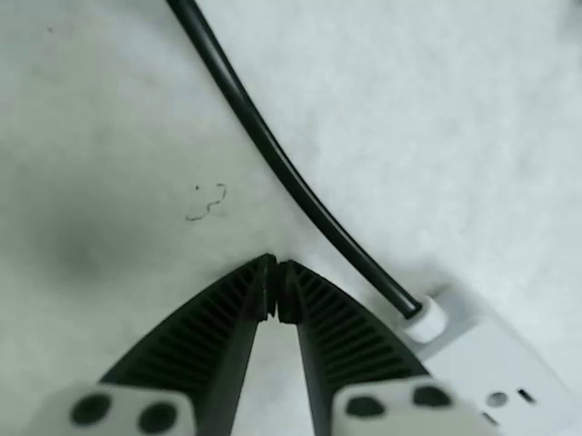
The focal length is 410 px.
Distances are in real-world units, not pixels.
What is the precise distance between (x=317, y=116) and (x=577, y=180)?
0.073 m

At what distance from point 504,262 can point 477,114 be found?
45mm

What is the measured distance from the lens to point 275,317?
0.134m

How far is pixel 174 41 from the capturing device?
0.103 metres

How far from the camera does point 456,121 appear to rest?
10.6cm

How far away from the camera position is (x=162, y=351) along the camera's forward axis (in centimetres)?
9.0

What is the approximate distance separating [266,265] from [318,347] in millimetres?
32

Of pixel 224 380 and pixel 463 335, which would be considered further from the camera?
pixel 463 335

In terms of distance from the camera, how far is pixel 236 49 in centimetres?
10.3

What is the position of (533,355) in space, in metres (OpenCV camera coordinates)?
(0.075, 0.044, 0.125)

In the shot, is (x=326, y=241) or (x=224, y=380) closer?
(x=224, y=380)

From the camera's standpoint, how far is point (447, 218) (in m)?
0.116

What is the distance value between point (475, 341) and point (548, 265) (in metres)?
0.031

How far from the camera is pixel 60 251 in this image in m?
0.130

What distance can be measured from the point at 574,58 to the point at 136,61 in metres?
0.109

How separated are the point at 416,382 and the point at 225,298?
0.162ft

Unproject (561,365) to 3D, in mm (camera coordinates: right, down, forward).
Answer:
(93, 52, 139)

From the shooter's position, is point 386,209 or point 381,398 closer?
point 381,398

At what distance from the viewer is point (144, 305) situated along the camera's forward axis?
0.136 m

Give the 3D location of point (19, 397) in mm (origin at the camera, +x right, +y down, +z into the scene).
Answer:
(-102, 71, 158)

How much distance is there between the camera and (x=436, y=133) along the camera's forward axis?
4.21 inches
